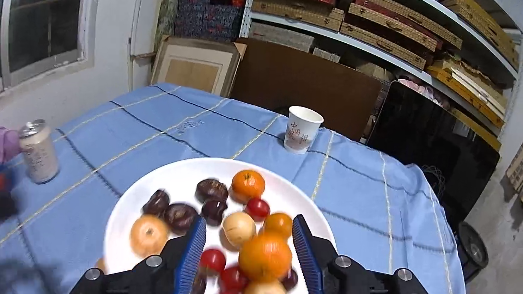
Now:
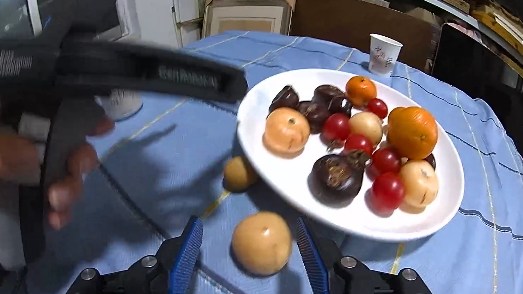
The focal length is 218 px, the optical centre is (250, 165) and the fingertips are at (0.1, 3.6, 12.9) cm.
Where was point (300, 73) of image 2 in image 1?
[189, 164]
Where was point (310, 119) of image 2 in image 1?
[175, 226]
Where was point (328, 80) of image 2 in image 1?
[217, 171]
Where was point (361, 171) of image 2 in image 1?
[203, 286]
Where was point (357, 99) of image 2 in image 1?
[240, 195]
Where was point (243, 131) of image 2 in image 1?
[110, 230]
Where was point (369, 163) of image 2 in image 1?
[217, 277]
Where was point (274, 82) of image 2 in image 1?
[158, 176]
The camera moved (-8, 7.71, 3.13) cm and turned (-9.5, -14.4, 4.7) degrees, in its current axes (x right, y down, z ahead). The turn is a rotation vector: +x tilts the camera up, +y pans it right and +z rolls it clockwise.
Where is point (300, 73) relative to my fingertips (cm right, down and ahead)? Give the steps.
Match in image 1: (189, 164)
Lens distortion: too large to triangulate
Depth ≈ 27.1 cm
Right of the camera ≈ 6.9 cm
Down from the camera ≈ -12.5 cm
From the fingertips = (right, down, depth) - fingertips = (6.9, -12.5, 27.1) - (0.1, 3.6, 12.9) = (6.8, -16.1, 14.2) cm
Between the fingers? no
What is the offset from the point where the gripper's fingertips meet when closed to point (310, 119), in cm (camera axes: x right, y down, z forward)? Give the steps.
Match in image 1: (175, 226)
Lens distortion: too large to triangulate
Depth ≈ 21.3 cm
Right of the camera ≈ 6.2 cm
Down from the camera ≈ -4.7 cm
From the fingertips = (right, down, depth) - fingertips = (6.2, -4.7, 21.3) - (0.1, 3.6, 12.9) = (6.1, -8.3, 8.4) cm
Between the fingers? no
